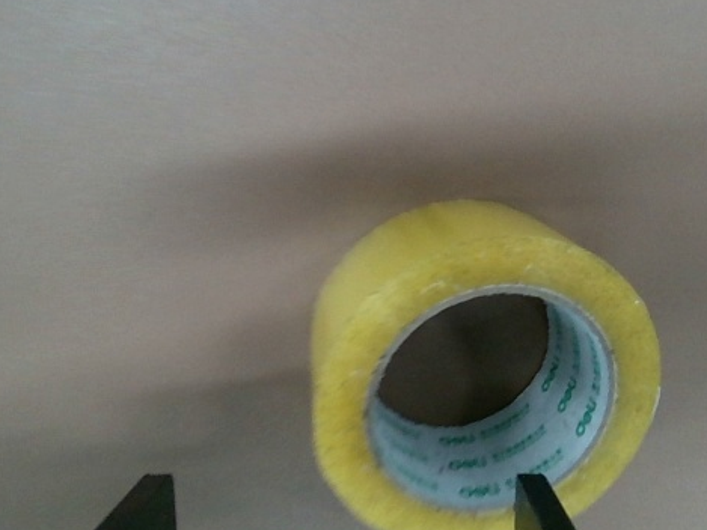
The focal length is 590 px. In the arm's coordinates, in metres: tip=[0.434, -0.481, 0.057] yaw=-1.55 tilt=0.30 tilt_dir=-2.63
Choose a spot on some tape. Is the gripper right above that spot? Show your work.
Tape: at (484, 351)
Going straight down, the gripper lands at: (343, 464)
Offset right in the image ~ 0.060 m
Offset up in the image ~ 0.003 m
Image right, in the arm's axes = (cos(yaw), sin(yaw)) = (cos(-1.55), sin(-1.55)) = (0.021, -1.000)
Image up, in the arm's axes = (-sin(yaw), cos(yaw)) = (1.000, 0.021)
Move = offset right * image right + offset up * image up = 0.060 * (0.021, -1.000) + 0.003 * (1.000, 0.021) = (0.004, -0.060) m
Goal = tip + move = (0.434, -0.481) + (0.004, -0.060) = (0.438, -0.541) m
Distance to move = sqrt(0.004**2 + (-0.060)**2) = 0.060 m
Lined up (within 0.02 m)? 0.060 >= 0.02, so no
